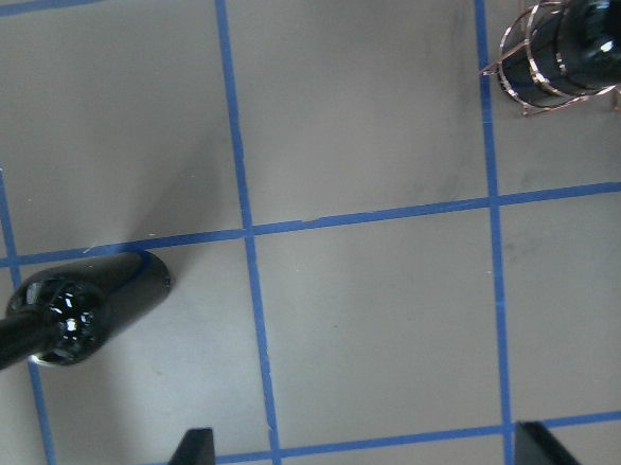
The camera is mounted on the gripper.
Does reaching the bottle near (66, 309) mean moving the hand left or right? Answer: Left
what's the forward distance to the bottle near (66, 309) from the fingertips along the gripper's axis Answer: 6.8 inches
